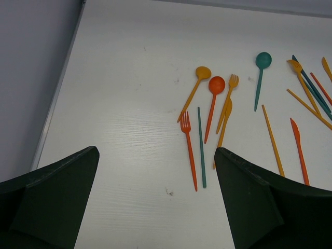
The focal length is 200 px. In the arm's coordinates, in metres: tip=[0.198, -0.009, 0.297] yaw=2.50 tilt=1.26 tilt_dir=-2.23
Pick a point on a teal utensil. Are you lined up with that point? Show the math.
Teal utensil: at (201, 145)
Going straight down, the gripper lands at: (153, 188)
Error right in the image ≈ 0.105 m
Error up in the image ≈ 0.091 m
Image right, in the arm's axes = (cos(yaw), sin(yaw)) = (cos(2.50), sin(2.50)) = (-0.801, 0.598)
Image up, in the arm's axes = (-sin(yaw), cos(yaw)) = (-0.598, -0.801)
Move = error right × image right + error up × image up = 0.105 × (-0.801, 0.598) + 0.091 × (-0.598, -0.801) = (-0.139, -0.010) m
Goal = tip + move = (0.198, -0.009) + (-0.139, -0.010) = (0.059, -0.019) m
Distance to move = √((-0.139)² + (-0.010)²) = 0.139 m
Lined up (within 0.02 m)? 0.139 ≥ 0.02, so no
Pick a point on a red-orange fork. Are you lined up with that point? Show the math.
Red-orange fork: at (190, 150)
Going straight down, the gripper lands at: (153, 188)
Error right in the image ≈ 0.079 m
Error up in the image ≈ 0.079 m
Image right, in the arm's axes = (cos(yaw), sin(yaw)) = (cos(2.50), sin(2.50)) = (-0.801, 0.598)
Image up, in the arm's axes = (-sin(yaw), cos(yaw)) = (-0.598, -0.801)
Move = error right × image right + error up × image up = 0.079 × (-0.801, 0.598) + 0.079 × (-0.598, -0.801) = (-0.111, -0.016) m
Goal = tip + move = (0.198, -0.009) + (-0.111, -0.016) = (0.087, -0.025) m
Distance to move = √((-0.111)² + (-0.016)²) = 0.112 m
Lined up (within 0.02 m)? 0.112 ≥ 0.02, so no
